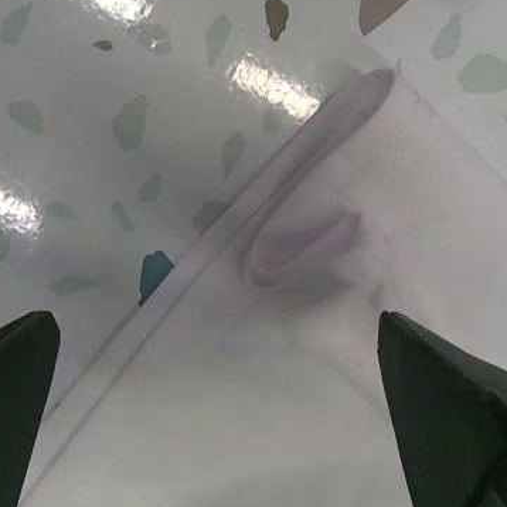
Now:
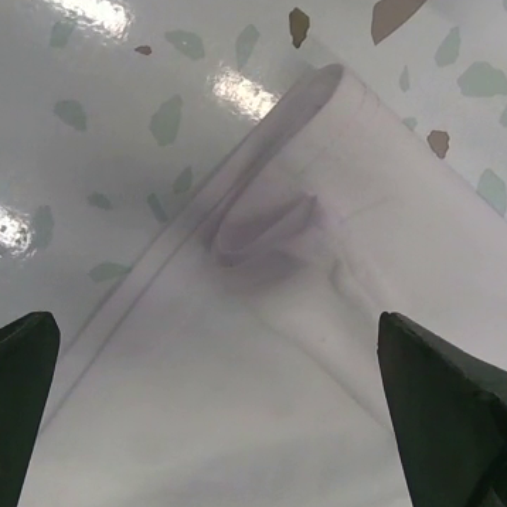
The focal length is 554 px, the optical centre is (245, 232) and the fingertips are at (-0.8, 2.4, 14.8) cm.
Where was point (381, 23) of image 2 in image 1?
[370, 11]
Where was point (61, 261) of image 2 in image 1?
[22, 273]
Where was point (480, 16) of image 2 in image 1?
[484, 1]
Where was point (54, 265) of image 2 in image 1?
[15, 277]
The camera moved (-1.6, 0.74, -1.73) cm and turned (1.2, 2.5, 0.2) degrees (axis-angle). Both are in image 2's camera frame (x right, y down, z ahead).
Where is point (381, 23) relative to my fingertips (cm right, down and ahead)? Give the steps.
Same point in image 1: (370, 11)
Lens distortion: small
Corrected for the turn = (370, 11) rotated by (-1.2, -2.5, -0.2) degrees = (343, 26)
Parallax in x = 343 − 381 = -38 px
Pixels from centre = 343 − 245 = 98 px
Depth = (focal length × move right − pixels from centre × move ahead) / parallax = (554 × (-1.6) − 98 × (-1.73)) / (-38) = (-886.4 − (-169.54)) / (-38) = -716.86 / (-38) = 18.9 cm
Right of the camera = (x − centre x) × depth / focal length = (381 − 245) × 18.9 / 554 = 4.6 cm
Down from the camera = (y − centre y) × depth / focal length = (23 − 232) × 18.9 / 554 = -7.1 cm
Offset = (right, down, depth) − fingertips = (4.6, -7.1, 18.9) − (-0.8, 2.4, 14.8) = (5.4, -9.5, 4.1) cm
Between the fingers? no
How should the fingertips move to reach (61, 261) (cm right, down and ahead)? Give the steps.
Same point in image 1: (22, 273)
Lens distortion: small
Corrected for the turn = (22, 273) rotated by (-1.2, -2.5, -0.2) degrees = (-7, 286)
Parallax in x = -7 − 61 = -68 px
Pixels from centre = -7 − 245 = -252 px
Depth = (focal length × move right − pixels from centre × move ahead) / parallax = (554 × (-1.6) − (-252) × (-1.73)) / (-68) = (-886.4 − 435.96) / (-68) = -1322.36 / (-68) = 19.4 cm
Right of the camera = (x − centre x) × depth / focal length = (61 − 245) × 19.4 / 554 = -6.4 cm
Down from the camera = (y − centre y) × depth / focal length = (261 − 232) × 19.4 / 554 = 1.0 cm
Offset = (right, down, depth) − fingertips = (-6.4, 1.0, 19.4) − (-0.8, 2.4, 14.8) = (-5.6, -1.4, 4.6) cm
Between the fingers? no
